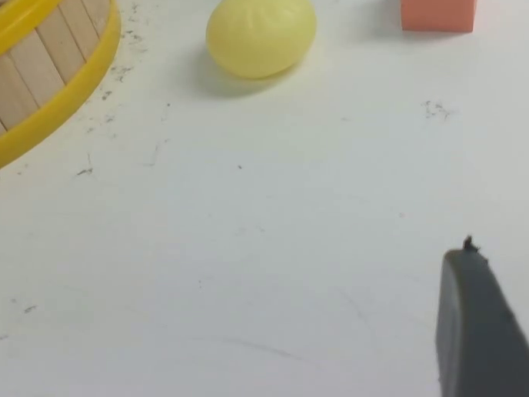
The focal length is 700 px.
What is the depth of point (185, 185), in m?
0.30
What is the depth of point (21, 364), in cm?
25.2
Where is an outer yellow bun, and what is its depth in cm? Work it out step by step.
Position in the image: (262, 21)
Opposite edges: (210, 52), (313, 8)
Size in the image = √((313 - 210)² + (52 - 8)²) = 112 px
Real size ≈ 5.2 cm
Depth = focal length × real size / size in the image = 700 × 5.2 / 112 = 32.5 cm
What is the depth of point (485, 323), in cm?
9.1
